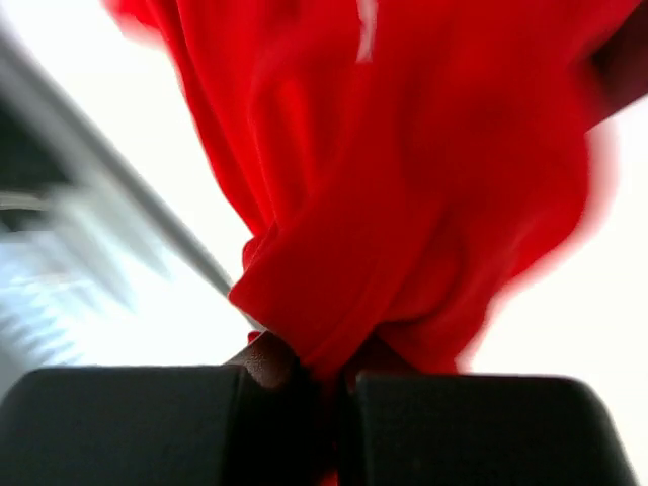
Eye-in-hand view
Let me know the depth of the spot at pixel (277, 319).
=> Around 0.097 m.
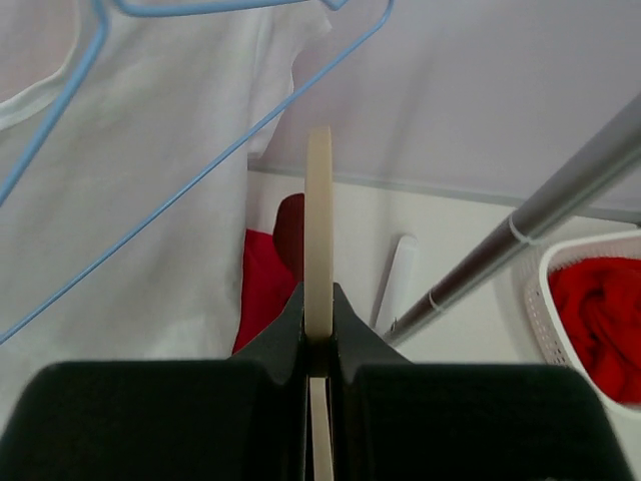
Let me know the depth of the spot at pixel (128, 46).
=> Around 0.240 m.
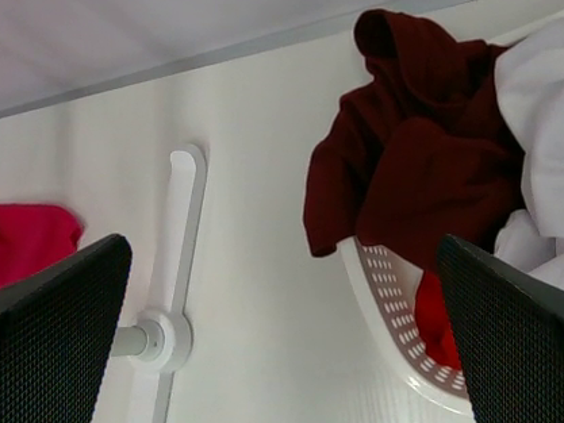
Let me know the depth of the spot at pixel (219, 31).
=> Around 0.538 m.
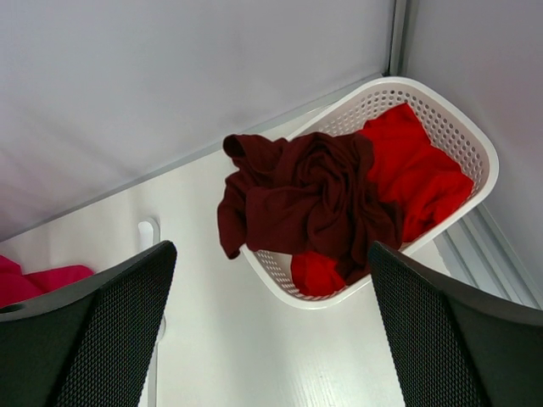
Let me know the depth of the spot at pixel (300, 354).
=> Around 0.478 m.
